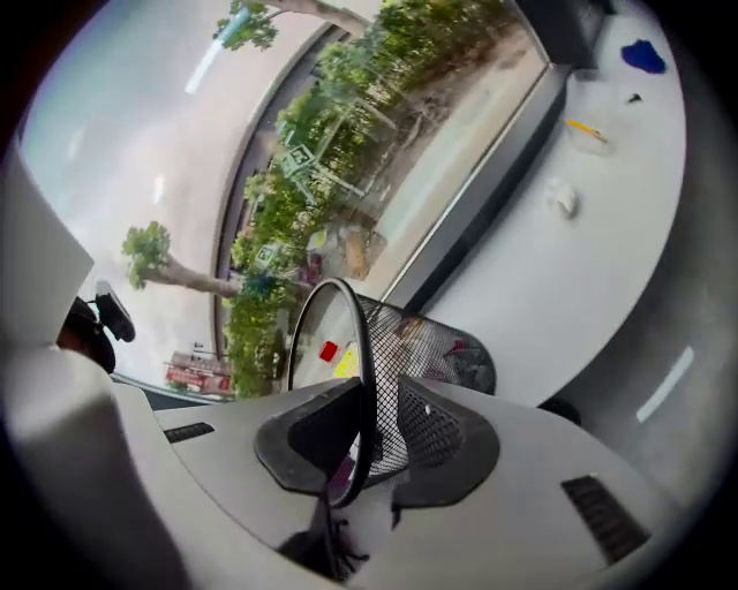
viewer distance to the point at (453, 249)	33 cm
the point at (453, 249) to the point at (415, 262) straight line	10 cm
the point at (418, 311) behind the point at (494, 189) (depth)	15 cm
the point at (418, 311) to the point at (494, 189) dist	31 cm
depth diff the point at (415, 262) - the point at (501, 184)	14 cm
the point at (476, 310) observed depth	31 cm
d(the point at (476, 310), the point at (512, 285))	8 cm
